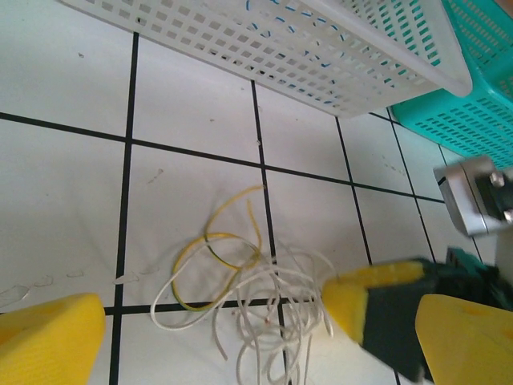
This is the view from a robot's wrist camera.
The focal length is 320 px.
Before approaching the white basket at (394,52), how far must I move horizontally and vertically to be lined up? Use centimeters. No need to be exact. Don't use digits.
nine centimetres right, six centimetres up
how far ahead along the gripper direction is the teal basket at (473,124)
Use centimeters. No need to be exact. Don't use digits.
thirty centimetres
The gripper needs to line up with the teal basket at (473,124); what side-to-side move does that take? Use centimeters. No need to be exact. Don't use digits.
twenty-five centimetres right
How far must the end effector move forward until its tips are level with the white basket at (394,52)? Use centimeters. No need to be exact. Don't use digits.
fifteen centimetres
